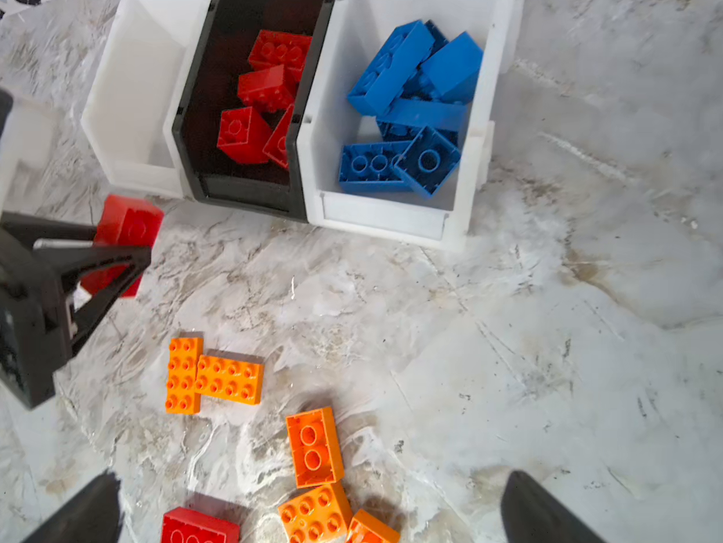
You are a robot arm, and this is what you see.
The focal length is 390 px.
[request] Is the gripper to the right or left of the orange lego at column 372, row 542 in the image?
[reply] left
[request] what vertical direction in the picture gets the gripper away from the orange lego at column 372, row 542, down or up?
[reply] up
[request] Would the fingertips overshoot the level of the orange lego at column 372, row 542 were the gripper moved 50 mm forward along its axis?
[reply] no
